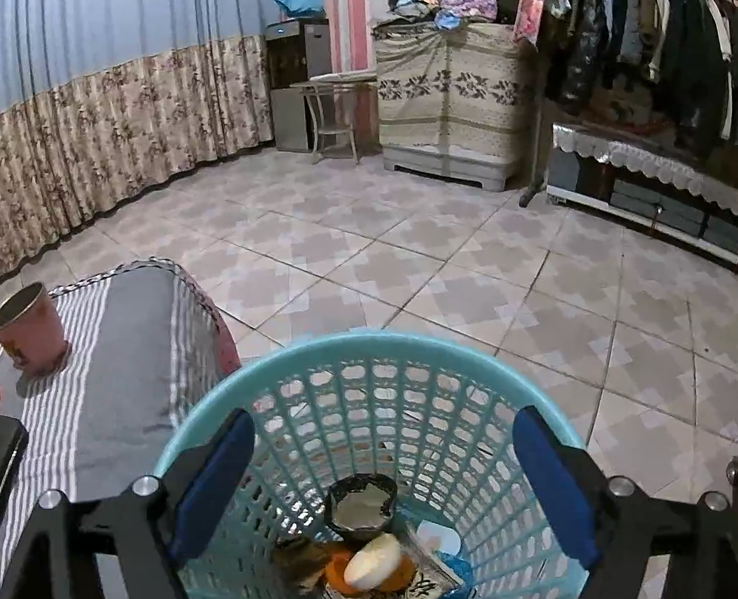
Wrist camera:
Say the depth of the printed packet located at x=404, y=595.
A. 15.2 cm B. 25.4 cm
B
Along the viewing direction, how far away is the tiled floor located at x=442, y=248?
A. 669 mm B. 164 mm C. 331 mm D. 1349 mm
D
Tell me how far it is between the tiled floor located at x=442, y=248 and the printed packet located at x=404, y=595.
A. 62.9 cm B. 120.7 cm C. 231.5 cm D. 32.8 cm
B
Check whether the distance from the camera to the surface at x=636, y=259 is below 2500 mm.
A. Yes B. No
A
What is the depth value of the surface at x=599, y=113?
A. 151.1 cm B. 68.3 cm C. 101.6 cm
A
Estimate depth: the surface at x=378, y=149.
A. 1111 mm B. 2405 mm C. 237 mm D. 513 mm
B
